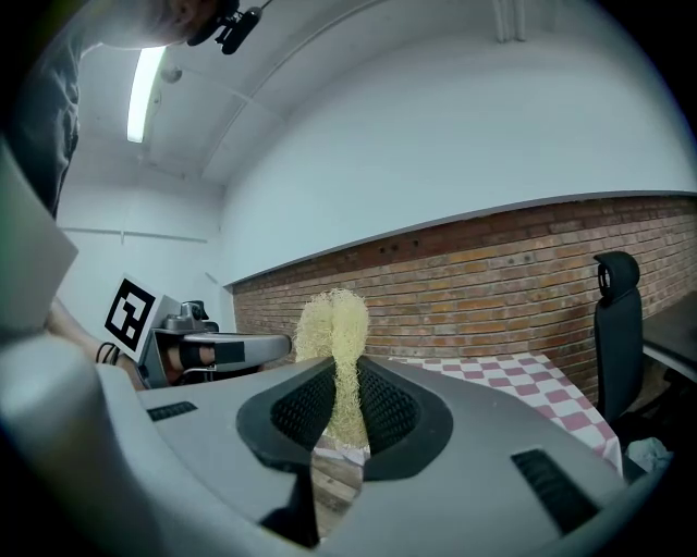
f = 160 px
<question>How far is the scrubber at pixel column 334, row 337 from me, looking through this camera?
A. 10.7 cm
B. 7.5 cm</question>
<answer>A.</answer>
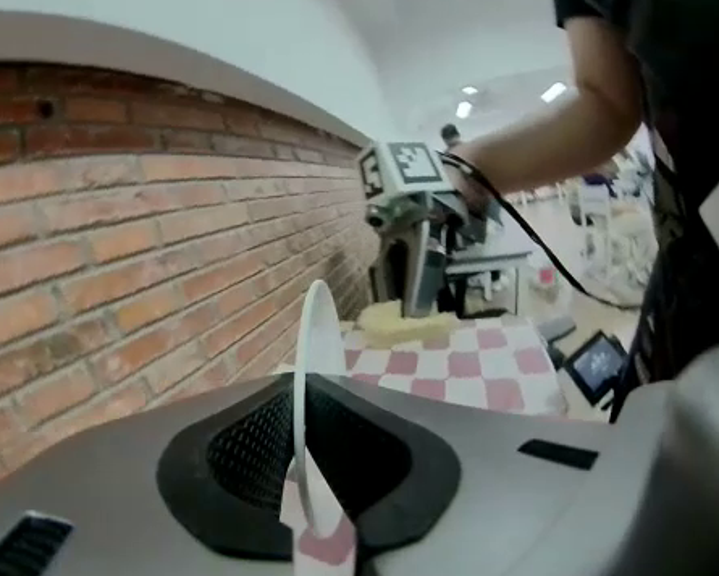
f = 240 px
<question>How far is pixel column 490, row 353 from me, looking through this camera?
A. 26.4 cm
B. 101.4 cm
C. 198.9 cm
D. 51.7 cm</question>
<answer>D.</answer>
